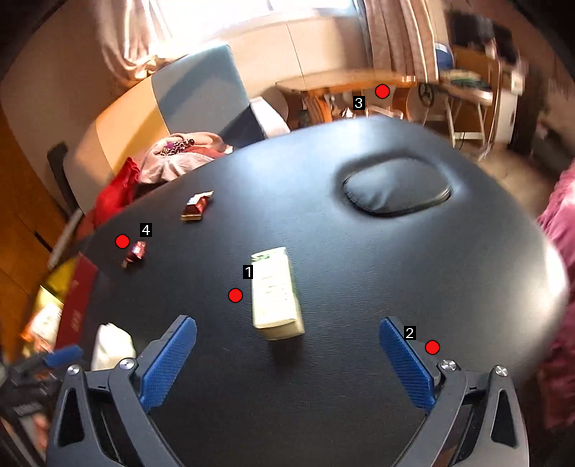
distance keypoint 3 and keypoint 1 150.5 centimeters
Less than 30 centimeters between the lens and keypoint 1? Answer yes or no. yes
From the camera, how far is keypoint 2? 13.5 centimeters
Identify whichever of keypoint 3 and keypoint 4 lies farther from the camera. keypoint 3
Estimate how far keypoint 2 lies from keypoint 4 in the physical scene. 51.0 centimeters
